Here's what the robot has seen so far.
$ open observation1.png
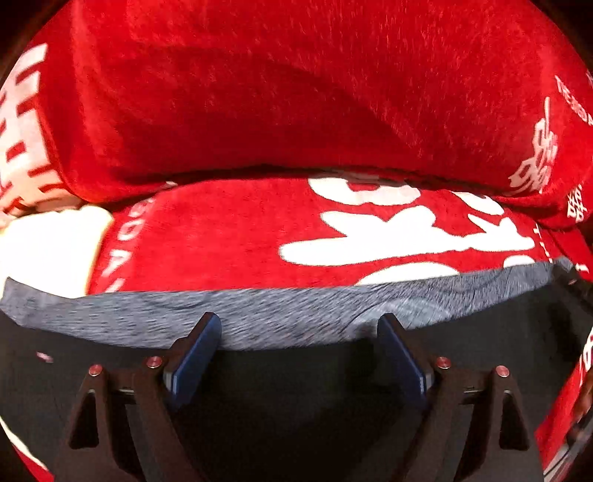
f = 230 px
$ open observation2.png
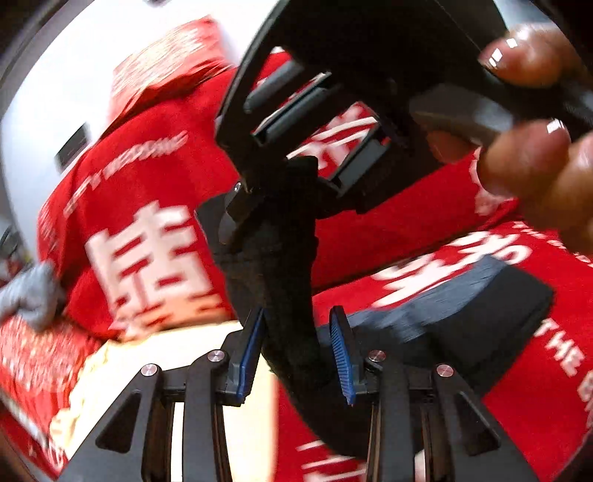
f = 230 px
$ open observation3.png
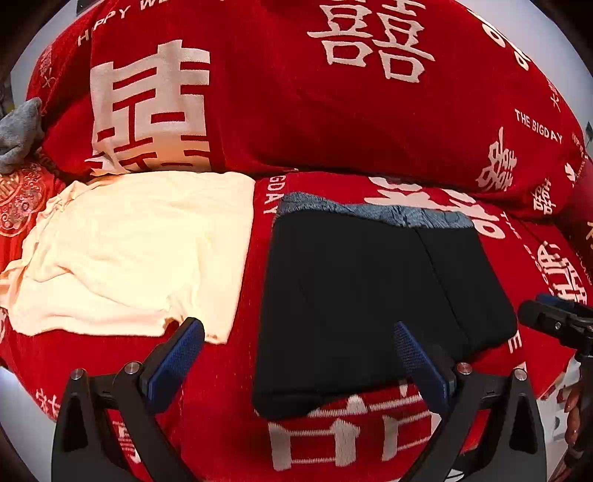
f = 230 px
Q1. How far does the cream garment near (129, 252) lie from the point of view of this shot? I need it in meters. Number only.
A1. 0.261

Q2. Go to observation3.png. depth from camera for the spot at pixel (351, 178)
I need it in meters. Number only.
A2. 0.437

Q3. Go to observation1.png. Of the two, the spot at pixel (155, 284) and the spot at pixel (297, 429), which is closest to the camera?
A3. spot at pixel (297, 429)

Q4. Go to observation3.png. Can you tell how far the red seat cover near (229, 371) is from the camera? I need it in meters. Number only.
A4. 0.200

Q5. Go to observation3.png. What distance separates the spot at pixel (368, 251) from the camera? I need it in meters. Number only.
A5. 0.210

